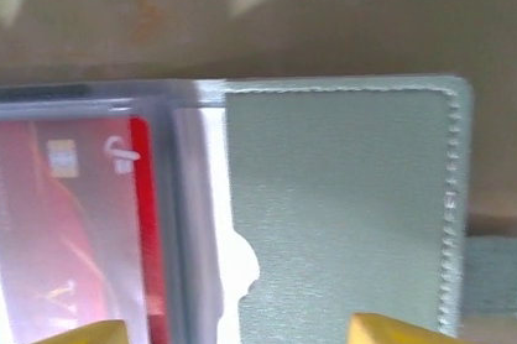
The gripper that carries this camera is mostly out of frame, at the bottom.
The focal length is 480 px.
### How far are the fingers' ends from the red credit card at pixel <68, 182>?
roughly 7.2 cm

